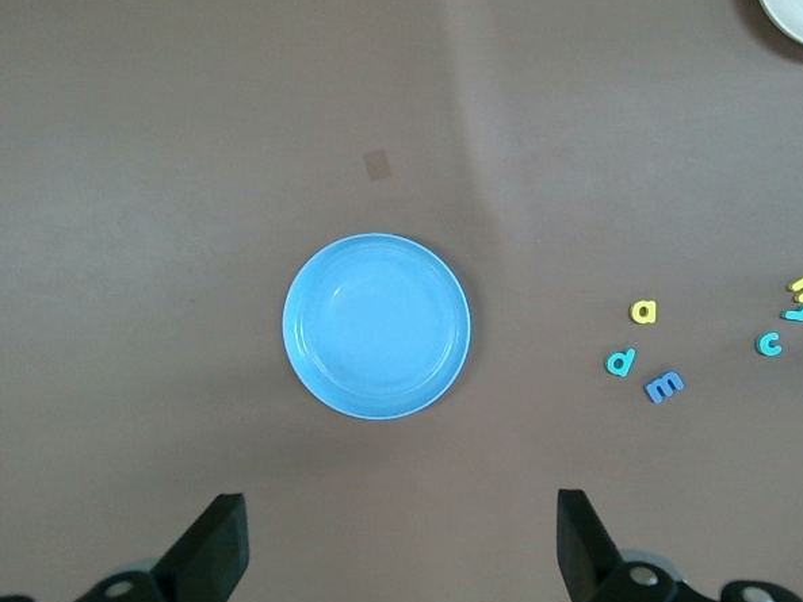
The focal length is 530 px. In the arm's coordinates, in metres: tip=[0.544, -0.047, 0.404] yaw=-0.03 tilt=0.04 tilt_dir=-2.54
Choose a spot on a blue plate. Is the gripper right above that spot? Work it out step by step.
Blue plate: at (378, 325)
Spot straight below the gripper: (442, 318)
Offset right in the picture ≈ -0.069 m
Offset up in the picture ≈ -0.007 m
Picture right, in the arm's axes = (cos(yaw), sin(yaw)) = (cos(-0.03), sin(-0.03)) = (1.000, -0.030)
Picture up, in the arm's axes = (-sin(yaw), cos(yaw)) = (0.030, 1.000)
Move = offset right × picture right + offset up × picture up = -0.069 × (1.000, -0.030) + (-0.007) × (0.030, 1.000) = (-0.069, -0.005) m
Goal = tip + move = (0.544, -0.047) + (-0.069, -0.005) = (0.475, -0.052) m
Distance to move = √((-0.069)² + (-0.005)²) = 0.069 m
Lined up (within 0.02 m)? 0.069 ≥ 0.02, so no
